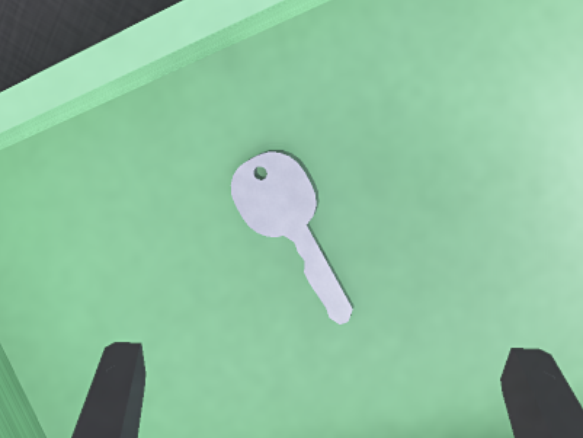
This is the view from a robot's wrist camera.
### Where along the depth axis is the key at (290, 217), counting from the camera? Answer in a sentence.
It's roughly 7.6 inches from the lens.

### What distance is there between the key at (290, 217) and the bin at (467, 210)? Answer in a sentence.
That's roughly 1.9 inches.

### Say which is nearer to the lens: point (114, 313) or the bin at (467, 210). Answer in a sentence.
That's the bin at (467, 210).

### How much is the distance from point (175, 115) to point (22, 95)? Tell me briefly.
Around 2.5 inches, point to point.

### How far from the camera would you say point (352, 50) is? Tell me briefly.
Maybe 6.9 inches.

